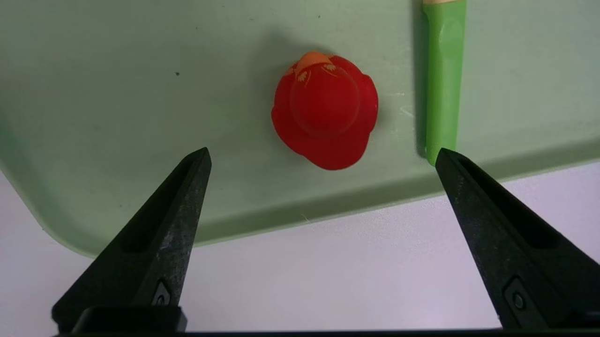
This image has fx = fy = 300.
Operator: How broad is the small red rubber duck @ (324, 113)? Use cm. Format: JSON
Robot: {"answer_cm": 4.7}
